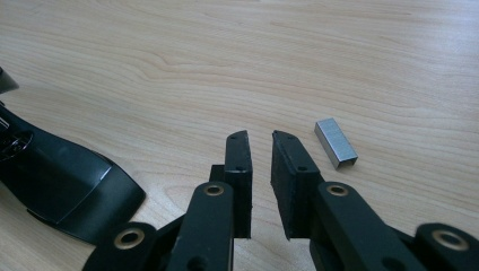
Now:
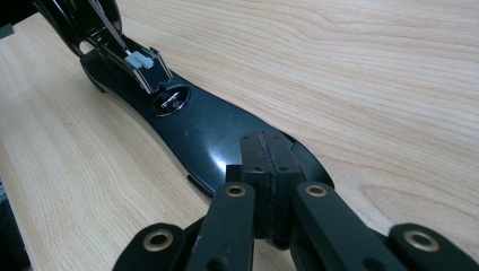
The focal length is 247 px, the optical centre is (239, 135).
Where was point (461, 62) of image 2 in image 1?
[241, 91]
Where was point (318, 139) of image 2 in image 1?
[141, 159]
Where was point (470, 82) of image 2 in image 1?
[243, 105]
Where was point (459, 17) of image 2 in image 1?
[247, 59]
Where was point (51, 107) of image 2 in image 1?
out of view
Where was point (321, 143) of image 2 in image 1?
[143, 162]
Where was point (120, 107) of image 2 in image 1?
out of view
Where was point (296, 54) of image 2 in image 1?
[137, 92]
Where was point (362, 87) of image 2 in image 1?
[178, 115]
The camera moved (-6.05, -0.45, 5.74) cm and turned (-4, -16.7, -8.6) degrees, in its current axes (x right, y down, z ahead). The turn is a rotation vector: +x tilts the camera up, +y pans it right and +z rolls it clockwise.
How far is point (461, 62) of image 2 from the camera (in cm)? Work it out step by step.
Same point in image 1: (241, 91)
Lens distortion: small
With the camera's turn undone = (241, 91) rotated by (4, 16.7, 8.6) degrees = (324, 77)
Shift in x = 324 − 461 = -137 px
Pixels from centre = 324 − 239 = 85 px
Depth = (focal length × move right − pixels from centre × move ahead) ÷ shift = (247 × (-6.05) − 85 × 5.74) ÷ (-137) = (-1494.35 − 487.9) ÷ (-137) = -1982.25 ÷ (-137) = 14.5 cm
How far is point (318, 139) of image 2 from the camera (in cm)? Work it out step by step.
Same point in image 1: (141, 159)
Lens distortion: small
With the camera's turn undone = (141, 159) rotated by (4, 16.7, 8.6) degrees = (217, 132)
Shift in x = 217 − 318 = -101 px
Pixels from centre = 217 − 239 = -22 px
Depth = (focal length × move right − pixels from centre × move ahead) ÷ shift = (247 × (-6.05) − (-22) × 5.74) ÷ (-101) = (-1494.35 − (-126.28)) ÷ (-101) = -1368.07 ÷ (-101) = 13.5 cm
